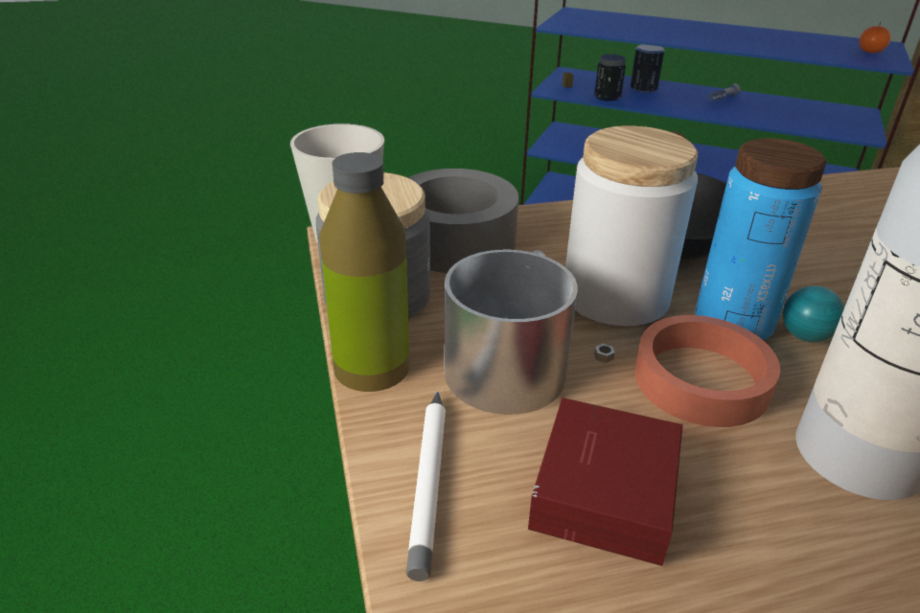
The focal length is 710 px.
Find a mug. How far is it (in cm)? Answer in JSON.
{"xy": [503, 348], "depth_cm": 44.3}
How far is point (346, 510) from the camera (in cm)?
118.5
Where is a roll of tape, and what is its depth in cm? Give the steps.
Position in the image: (701, 399)
Edge pixels: (639, 351), (773, 390)
Size in the image = sqrt((773 - 639)^2 + (390 - 351)^2) = 140 px
Actual size: about 8.8 cm
Depth = focal length * actual size / size in the image = 710 * 8.8 / 140 = 44.6 cm
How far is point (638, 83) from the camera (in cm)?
191.6
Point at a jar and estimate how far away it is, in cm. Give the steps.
Position in the image: (630, 223)
Edge pixels: (618, 327), (643, 126)
Size in the image = sqrt((643 - 618)^2 + (327 - 126)^2) = 203 px
Actual size: about 15.1 cm
Depth = focal length * actual size / size in the image = 710 * 15.1 / 203 = 52.8 cm
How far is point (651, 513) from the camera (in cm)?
37.2
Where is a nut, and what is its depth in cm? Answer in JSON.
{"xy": [604, 352], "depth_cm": 53.0}
